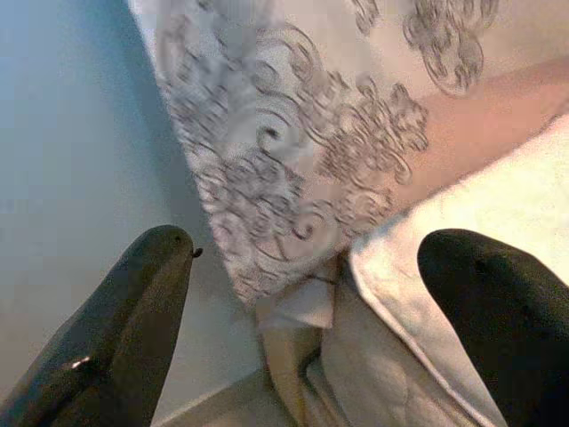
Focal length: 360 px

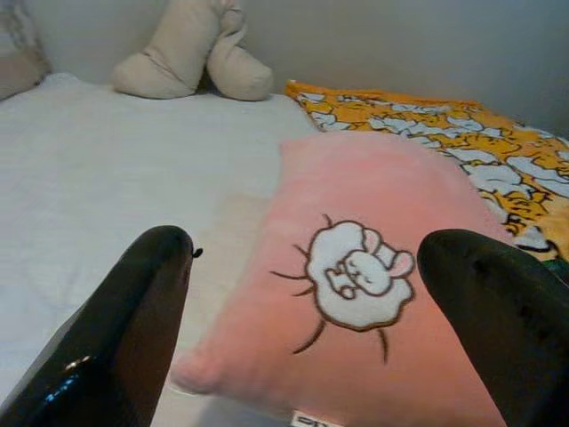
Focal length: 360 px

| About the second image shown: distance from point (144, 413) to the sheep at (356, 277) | 6.9 in |
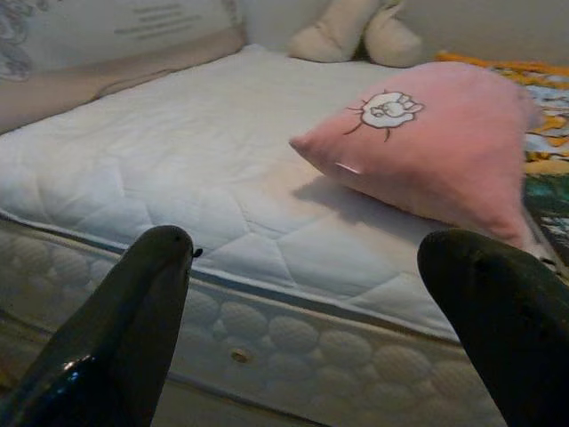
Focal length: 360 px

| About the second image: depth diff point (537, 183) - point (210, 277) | 12.5 in |
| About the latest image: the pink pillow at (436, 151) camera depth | 14.6 in |
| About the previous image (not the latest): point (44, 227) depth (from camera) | 17.5 in |
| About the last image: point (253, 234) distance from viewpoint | 17.5 in |
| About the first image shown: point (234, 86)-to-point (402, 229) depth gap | 2.5 in |
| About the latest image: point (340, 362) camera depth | 17.5 in |
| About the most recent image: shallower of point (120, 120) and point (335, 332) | Point (335, 332) |
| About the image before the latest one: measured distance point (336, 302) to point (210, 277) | 8.1 in |
